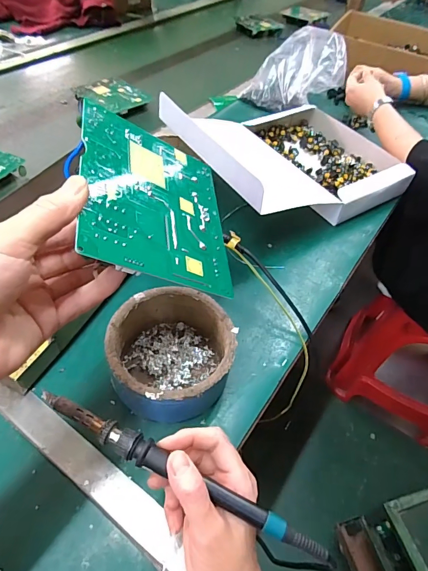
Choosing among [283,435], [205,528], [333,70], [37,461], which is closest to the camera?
[205,528]

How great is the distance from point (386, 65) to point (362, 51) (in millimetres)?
71

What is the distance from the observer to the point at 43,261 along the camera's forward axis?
0.767 feet

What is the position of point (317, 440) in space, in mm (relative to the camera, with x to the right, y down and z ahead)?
(306, 457, 1123)

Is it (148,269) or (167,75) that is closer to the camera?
(148,269)

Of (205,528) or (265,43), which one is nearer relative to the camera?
(205,528)

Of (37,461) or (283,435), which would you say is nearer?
(37,461)

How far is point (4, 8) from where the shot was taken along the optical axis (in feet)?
3.387

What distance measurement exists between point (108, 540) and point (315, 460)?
928 millimetres

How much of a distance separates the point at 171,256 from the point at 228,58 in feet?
3.155

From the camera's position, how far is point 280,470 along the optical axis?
1428 millimetres

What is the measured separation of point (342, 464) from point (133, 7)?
1518 mm

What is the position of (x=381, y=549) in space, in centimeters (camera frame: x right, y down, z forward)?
(34.9, 54.9, 78.9)

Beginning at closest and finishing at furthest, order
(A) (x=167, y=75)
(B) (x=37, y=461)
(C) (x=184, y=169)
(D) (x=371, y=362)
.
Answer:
(C) (x=184, y=169)
(B) (x=37, y=461)
(A) (x=167, y=75)
(D) (x=371, y=362)

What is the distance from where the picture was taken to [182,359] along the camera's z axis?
414 millimetres

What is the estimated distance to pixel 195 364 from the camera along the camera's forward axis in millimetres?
412

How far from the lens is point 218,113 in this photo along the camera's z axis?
0.782 meters

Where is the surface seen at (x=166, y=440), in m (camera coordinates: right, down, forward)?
(-0.036, 0.120, 0.294)

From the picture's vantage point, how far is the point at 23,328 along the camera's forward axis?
20.1 centimetres

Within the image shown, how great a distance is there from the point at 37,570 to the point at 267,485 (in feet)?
4.289

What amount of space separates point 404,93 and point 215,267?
842mm

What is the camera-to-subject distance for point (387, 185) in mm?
591

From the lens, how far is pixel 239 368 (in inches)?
16.59
